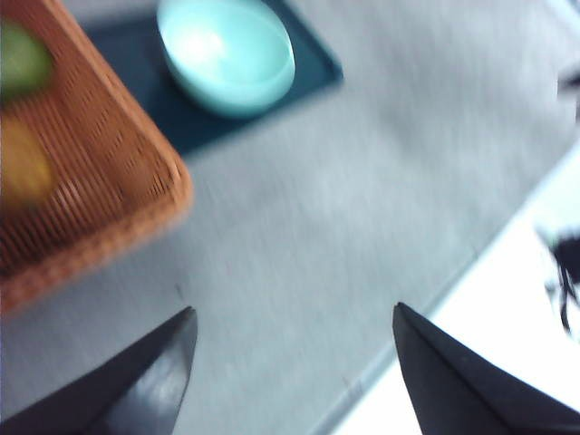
- Starting from the centre of the picture, which direction leads toward the woven brown wicker basket at (123,186), right or left?
= left
- Panning which way, right or left, would be a mistake if you want the woven brown wicker basket at (123,186) centred in the shot?
= right
- If the robot's leftward approach in the camera view was meant to end in line with the green oval fruit at (27,61), which error did it make, stopped short or overshot?
= stopped short
